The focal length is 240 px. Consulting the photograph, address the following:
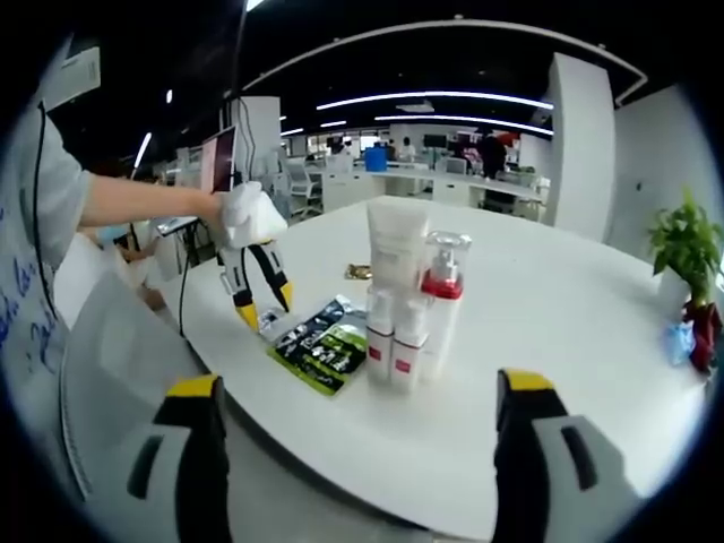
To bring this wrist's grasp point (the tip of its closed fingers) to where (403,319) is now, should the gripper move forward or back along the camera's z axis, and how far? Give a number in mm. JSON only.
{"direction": "forward", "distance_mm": 65}

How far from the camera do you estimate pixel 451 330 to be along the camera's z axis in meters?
0.213

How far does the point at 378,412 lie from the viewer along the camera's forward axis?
0.212m

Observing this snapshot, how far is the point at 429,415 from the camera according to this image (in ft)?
0.664

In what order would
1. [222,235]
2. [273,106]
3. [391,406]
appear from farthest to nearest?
1. [273,106]
2. [222,235]
3. [391,406]

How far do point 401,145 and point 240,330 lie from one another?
5630mm

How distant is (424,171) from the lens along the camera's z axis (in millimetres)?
3015

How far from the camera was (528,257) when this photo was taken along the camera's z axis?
0.529 meters

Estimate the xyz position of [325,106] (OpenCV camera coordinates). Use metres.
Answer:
(-0.783, -3.691, 4.411)

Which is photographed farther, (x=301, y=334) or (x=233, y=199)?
(x=301, y=334)

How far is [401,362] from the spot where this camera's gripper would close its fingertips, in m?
0.090

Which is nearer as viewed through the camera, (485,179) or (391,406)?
(391,406)

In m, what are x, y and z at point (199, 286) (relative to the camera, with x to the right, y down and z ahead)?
(-0.359, 0.037, 0.445)

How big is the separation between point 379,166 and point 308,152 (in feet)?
10.373

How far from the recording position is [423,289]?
0.658 feet

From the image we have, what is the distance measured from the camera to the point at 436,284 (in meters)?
0.195

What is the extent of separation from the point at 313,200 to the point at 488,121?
14.125ft

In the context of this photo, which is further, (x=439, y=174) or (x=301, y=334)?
(x=439, y=174)

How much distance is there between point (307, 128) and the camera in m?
5.013

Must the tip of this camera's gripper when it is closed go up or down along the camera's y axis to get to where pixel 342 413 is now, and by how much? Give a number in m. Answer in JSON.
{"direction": "down", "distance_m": 0.091}

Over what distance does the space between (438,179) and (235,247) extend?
240.8 centimetres

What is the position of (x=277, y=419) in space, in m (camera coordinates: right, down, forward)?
(-0.085, 0.155, 0.201)

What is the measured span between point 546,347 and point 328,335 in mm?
324

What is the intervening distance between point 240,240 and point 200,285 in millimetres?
300

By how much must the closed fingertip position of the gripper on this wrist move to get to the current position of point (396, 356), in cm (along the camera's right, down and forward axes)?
(2.2, 2.5, 8.0)

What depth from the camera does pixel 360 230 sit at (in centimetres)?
72.4

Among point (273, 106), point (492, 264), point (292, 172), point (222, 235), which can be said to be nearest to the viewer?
point (222, 235)
